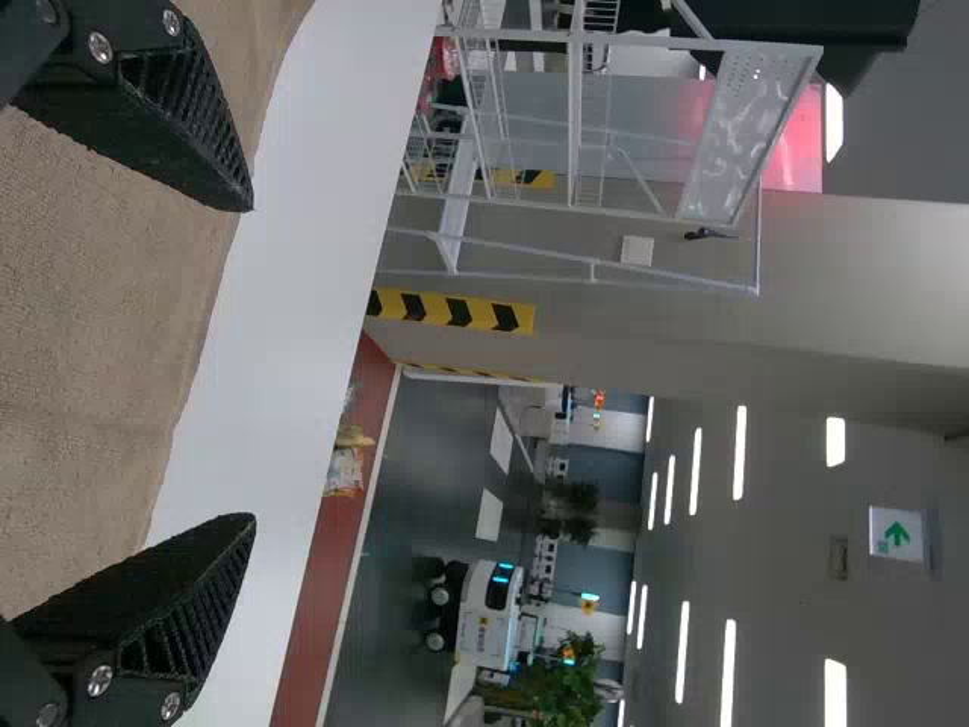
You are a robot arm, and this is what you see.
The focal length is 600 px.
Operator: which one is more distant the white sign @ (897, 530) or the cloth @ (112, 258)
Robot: the white sign
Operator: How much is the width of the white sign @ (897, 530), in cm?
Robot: 23.9 cm
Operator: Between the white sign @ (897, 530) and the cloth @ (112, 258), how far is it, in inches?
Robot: 131.0 in
